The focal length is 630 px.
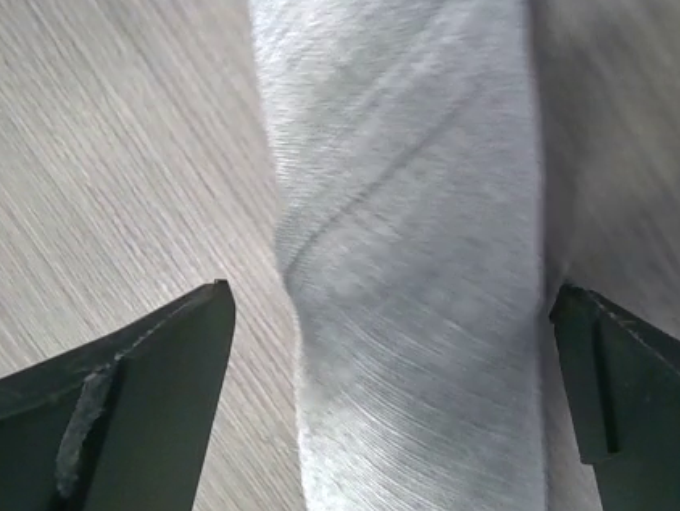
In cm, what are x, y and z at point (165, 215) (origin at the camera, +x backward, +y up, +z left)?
(-19.7, 1.2, 5.2)

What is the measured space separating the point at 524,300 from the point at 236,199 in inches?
3.56

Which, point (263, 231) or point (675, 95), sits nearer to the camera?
point (675, 95)

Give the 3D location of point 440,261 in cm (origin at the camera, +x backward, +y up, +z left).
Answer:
(-11.8, -0.1, -1.9)

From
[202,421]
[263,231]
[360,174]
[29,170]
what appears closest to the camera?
[360,174]

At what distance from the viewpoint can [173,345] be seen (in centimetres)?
11.8

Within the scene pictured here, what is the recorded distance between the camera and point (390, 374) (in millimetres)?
127

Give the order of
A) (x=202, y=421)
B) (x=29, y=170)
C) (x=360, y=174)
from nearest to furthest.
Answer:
(x=360, y=174) < (x=202, y=421) < (x=29, y=170)

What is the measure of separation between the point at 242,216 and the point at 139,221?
0.130ft

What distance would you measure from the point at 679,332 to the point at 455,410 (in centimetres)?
5.7

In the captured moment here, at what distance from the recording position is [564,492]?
172mm

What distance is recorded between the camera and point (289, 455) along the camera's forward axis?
21.6 centimetres

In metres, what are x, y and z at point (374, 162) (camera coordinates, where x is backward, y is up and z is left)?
(-0.111, 0.017, -0.006)

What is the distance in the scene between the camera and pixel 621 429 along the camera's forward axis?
109 millimetres

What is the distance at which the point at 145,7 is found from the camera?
0.556ft

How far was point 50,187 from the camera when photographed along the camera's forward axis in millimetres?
215

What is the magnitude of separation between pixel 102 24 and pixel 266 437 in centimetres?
13.7

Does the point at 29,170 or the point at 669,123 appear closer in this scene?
the point at 669,123

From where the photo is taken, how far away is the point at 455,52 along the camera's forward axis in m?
0.102

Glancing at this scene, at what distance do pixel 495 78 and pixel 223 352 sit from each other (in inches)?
3.35

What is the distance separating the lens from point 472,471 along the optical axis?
0.447 feet

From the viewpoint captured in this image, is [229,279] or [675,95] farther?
[229,279]
